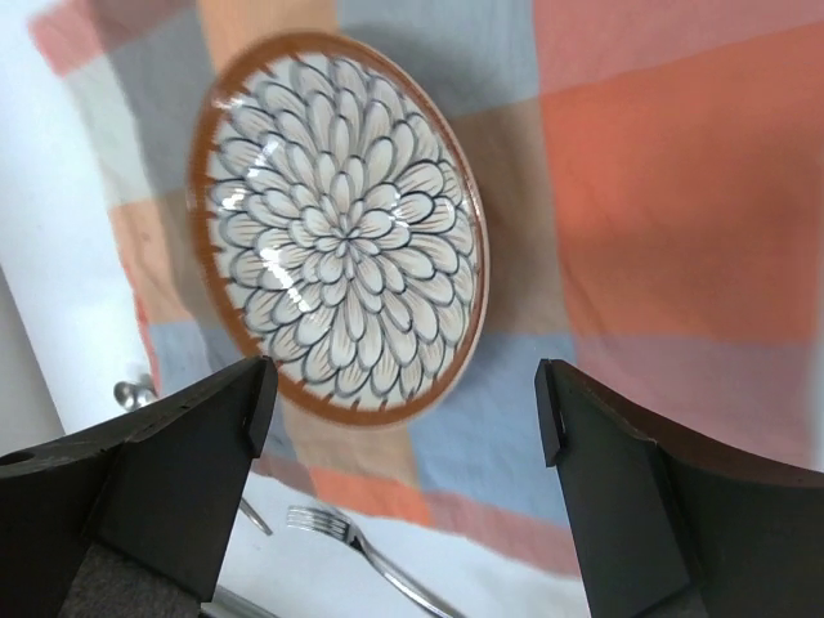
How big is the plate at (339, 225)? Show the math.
Physical size ≈ 19.9 cm
Edges: (272, 39), (406, 419)
Size in the image = sqrt((406 - 272)^2 + (419 - 39)^2) = 403 px
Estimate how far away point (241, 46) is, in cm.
29.0
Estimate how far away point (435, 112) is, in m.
0.202
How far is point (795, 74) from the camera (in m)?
0.162
